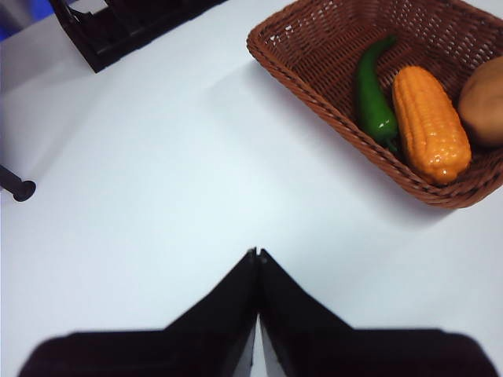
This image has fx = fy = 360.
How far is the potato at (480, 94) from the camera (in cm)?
31.4
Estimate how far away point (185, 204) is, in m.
0.384
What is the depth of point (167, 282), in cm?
34.4
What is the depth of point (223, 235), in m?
0.357
